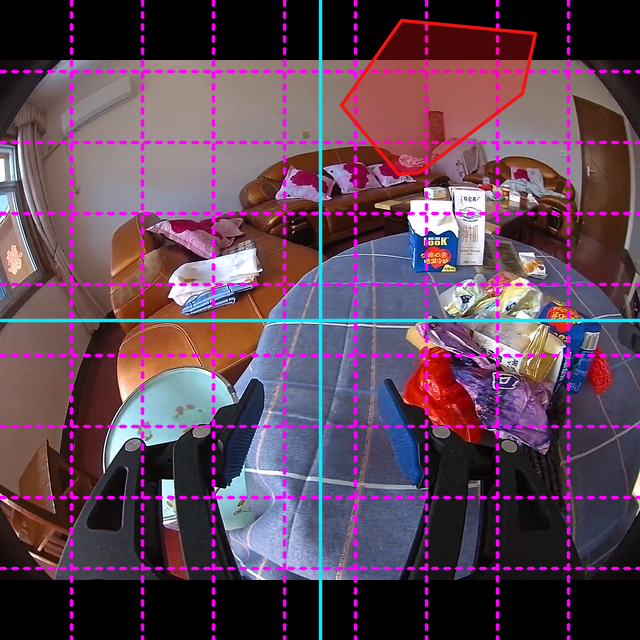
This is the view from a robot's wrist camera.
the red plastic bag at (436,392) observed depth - 16.8 cm
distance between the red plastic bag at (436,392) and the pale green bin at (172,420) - 38.3 cm
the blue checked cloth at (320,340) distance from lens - 28.1 cm
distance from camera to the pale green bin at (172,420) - 32.9 cm
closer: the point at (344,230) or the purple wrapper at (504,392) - The purple wrapper at (504,392)
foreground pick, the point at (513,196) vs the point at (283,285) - The point at (283,285)
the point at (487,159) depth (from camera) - 256.7 cm
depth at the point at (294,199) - 187.6 cm
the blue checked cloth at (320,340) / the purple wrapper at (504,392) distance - 19.9 cm
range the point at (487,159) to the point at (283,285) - 405.3 cm
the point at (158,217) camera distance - 144.4 cm
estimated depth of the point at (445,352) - 18.7 cm
